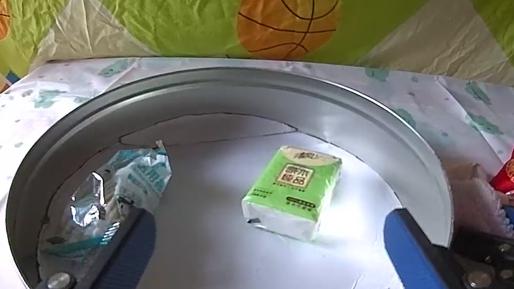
> Horizontally in the photo, is the path from the round metal tin at (30, 181) to the green tissue pack at (292, 190) to the right or to the left?
Right.
> For grasp planning: is the width of the green tissue pack at (292, 190) less than 3 centimetres? Yes or no?
No.
